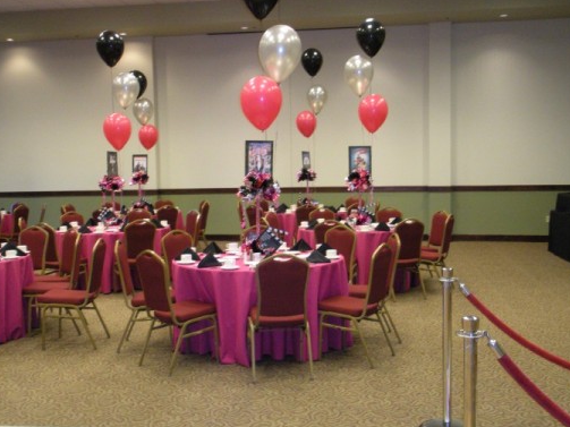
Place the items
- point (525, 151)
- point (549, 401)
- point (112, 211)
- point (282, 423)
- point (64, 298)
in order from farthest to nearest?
point (525, 151)
point (112, 211)
point (64, 298)
point (282, 423)
point (549, 401)

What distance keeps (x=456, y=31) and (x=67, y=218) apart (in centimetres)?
801

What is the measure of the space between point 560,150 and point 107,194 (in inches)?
360

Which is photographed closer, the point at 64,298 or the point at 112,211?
the point at 64,298

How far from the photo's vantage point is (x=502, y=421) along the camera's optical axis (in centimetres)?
393

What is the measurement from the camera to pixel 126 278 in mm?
7157

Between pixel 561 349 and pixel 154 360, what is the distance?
345 centimetres

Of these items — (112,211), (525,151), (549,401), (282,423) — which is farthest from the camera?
(525,151)

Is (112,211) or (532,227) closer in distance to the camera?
(112,211)

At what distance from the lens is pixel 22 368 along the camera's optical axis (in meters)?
5.21

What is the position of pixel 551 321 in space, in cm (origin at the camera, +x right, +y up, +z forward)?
(267, -108, 637)

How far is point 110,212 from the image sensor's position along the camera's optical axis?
9325 mm

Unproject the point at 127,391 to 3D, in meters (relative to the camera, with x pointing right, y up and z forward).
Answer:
(-1.14, -1.28, 4.61)

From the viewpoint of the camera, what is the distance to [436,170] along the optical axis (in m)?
12.4

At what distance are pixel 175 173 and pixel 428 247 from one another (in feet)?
22.4

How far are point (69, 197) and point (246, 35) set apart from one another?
16.8ft

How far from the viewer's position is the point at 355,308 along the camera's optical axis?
4.96m

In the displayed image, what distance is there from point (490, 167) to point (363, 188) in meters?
5.08

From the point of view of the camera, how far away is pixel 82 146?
13.6m

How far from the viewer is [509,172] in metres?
12.5

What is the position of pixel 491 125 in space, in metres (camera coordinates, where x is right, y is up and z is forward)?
(4.03, 1.73, 12.43)

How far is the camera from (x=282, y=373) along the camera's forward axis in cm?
495
